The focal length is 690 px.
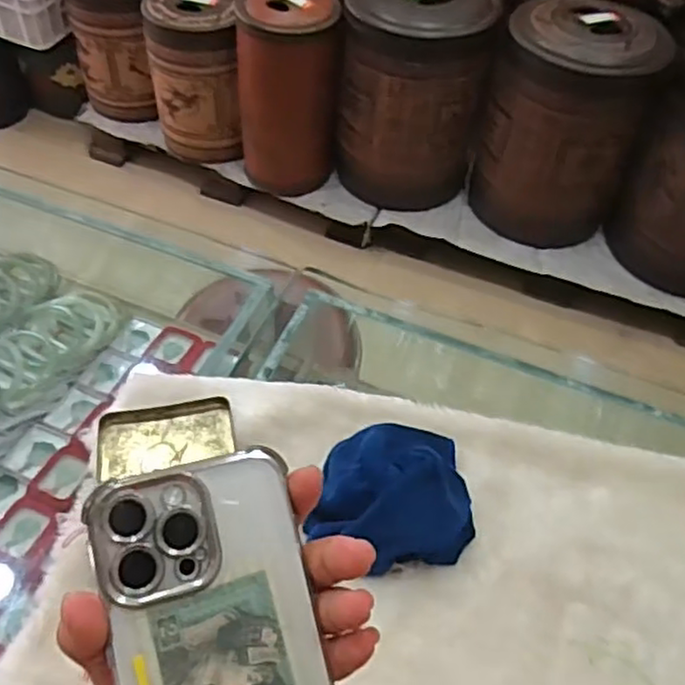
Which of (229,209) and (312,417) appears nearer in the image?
(312,417)

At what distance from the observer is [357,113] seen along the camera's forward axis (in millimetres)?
1769

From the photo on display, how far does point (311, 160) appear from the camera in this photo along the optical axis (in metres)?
1.93

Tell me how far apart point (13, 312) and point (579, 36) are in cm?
138.1

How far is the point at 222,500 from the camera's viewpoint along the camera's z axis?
0.905 feet

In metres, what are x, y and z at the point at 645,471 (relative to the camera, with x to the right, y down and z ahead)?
(0.261, 0.111, 0.601)

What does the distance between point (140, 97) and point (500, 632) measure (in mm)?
1955

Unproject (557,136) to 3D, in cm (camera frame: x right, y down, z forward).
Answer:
(50.6, -48.6, 163.8)

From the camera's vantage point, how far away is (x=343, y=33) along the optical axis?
1.66 metres

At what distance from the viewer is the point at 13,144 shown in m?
2.35

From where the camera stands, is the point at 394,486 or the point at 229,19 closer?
the point at 394,486

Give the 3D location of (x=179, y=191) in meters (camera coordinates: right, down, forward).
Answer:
(-0.525, -0.485, 2.222)

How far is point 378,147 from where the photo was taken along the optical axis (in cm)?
176.8

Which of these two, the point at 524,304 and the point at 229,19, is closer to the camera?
the point at 229,19

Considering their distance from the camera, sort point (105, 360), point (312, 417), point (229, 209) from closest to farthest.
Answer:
point (312, 417) < point (105, 360) < point (229, 209)

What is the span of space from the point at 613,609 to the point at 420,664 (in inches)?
6.21

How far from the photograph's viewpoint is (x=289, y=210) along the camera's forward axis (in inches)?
82.34

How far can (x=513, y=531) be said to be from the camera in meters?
0.56

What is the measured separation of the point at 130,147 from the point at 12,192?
1.48 meters

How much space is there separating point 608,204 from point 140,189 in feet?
4.74

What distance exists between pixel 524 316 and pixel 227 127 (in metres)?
1.00

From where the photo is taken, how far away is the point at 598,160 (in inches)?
66.08

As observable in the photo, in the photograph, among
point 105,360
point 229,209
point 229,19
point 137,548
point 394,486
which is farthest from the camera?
point 229,209
